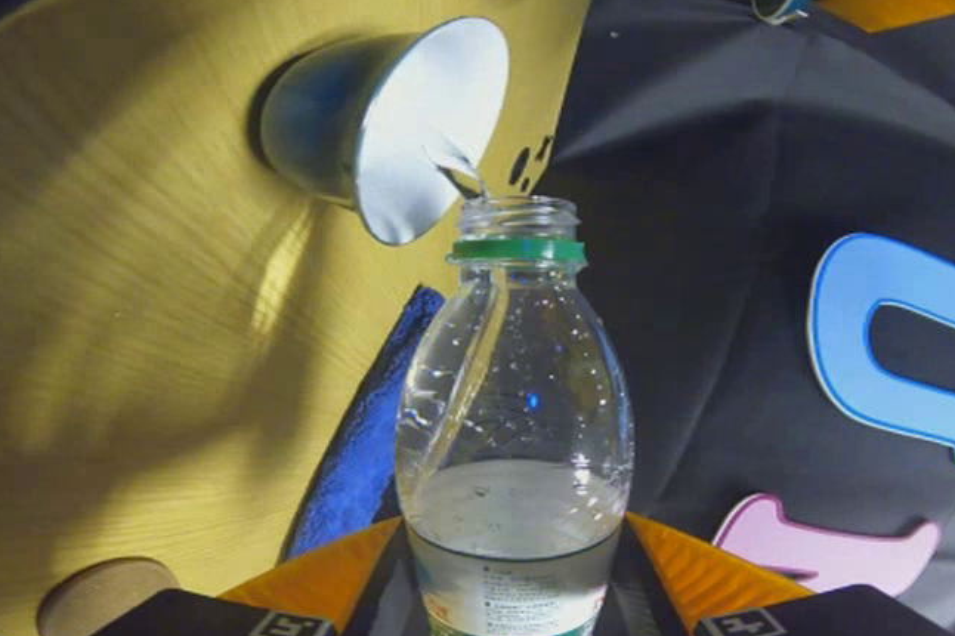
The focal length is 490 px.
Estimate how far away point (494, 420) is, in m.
0.107
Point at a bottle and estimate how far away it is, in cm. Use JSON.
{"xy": [515, 447], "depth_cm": 10.7}
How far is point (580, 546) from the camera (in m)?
0.113
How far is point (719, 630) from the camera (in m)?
0.073
